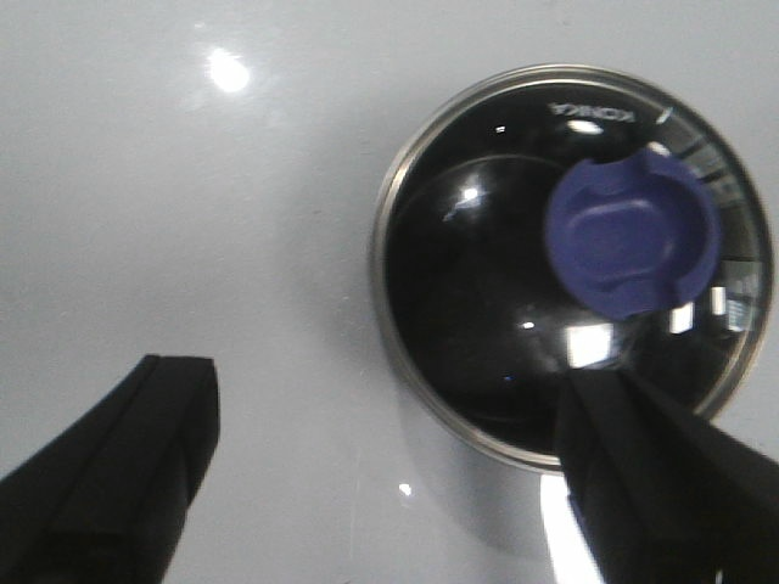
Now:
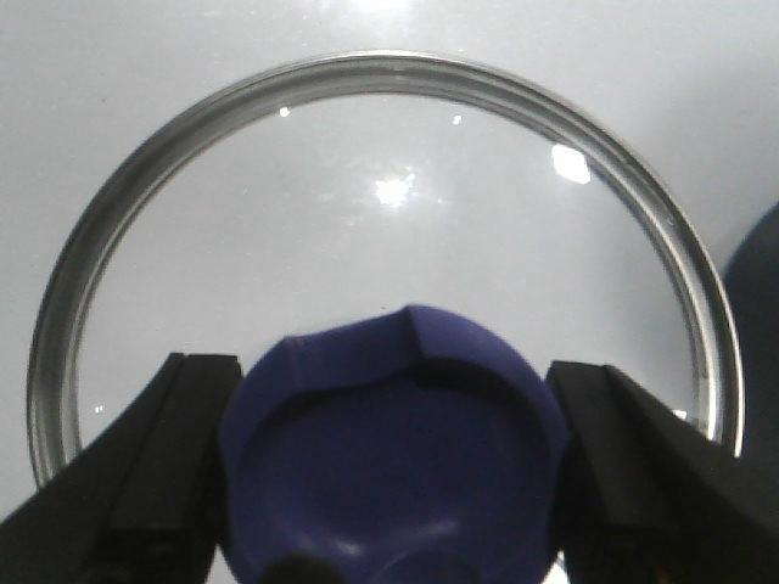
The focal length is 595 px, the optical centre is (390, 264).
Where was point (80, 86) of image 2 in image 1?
out of view
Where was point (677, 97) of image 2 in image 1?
[300, 144]
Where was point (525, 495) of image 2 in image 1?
moved
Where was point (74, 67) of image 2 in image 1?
out of view
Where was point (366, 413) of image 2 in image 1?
moved
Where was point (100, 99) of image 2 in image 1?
out of view
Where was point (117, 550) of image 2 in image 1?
on the gripper
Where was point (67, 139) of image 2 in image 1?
out of view
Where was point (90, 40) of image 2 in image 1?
out of view
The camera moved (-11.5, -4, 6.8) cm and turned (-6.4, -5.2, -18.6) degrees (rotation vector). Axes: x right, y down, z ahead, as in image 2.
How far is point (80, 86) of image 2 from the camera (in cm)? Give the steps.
In image 1: out of view, so can't triangulate
Depth ≈ 25.6 cm
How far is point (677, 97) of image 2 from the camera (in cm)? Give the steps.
In image 1: (300, 144)
Lens distortion: small
With the camera's turn undone = (300, 144) rotated by (6.4, 5.2, 18.6) degrees = (407, 61)
Disparity in x = 407 - 677 = -270 px
Pixels from centre = 407 - 390 = 17 px
Depth = (focal length × move right - pixels from centre × move ahead) / disparity = (595 × (-11.5) - 17 × 6.8) / (-270) = (-6842.5 - 115.6) / (-270) = -6958.1 / (-270) = 25.8 cm
